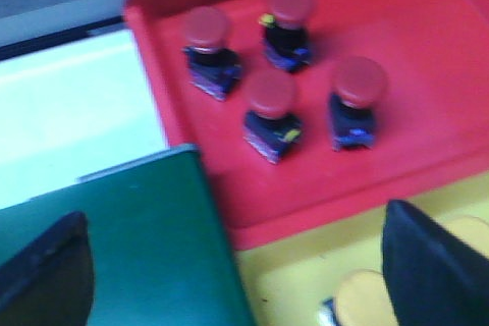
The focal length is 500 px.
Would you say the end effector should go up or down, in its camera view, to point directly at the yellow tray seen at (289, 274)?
Down
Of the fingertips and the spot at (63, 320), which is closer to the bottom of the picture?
The spot at (63, 320)
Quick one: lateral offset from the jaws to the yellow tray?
Right 1.4 inches
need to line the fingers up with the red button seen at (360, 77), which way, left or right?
Right
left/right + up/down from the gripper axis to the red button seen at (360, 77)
Right 3.2 inches, down 1.1 inches
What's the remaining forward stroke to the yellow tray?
7.5 inches
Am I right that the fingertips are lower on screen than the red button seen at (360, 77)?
Yes
